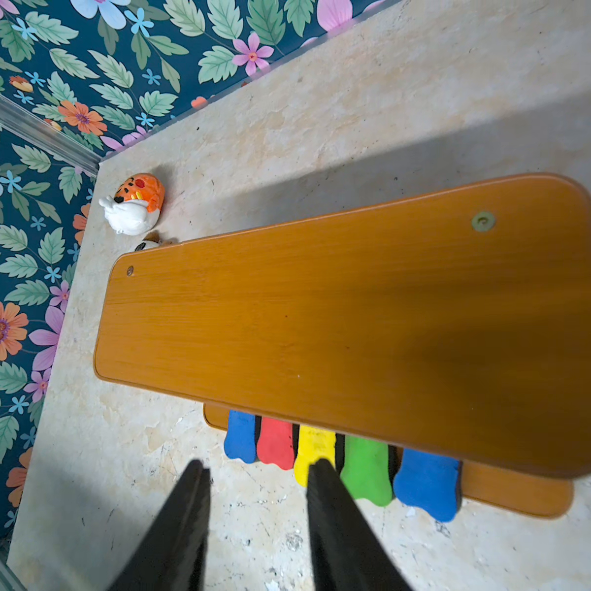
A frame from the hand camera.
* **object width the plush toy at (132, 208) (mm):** 96
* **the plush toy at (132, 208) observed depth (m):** 0.48
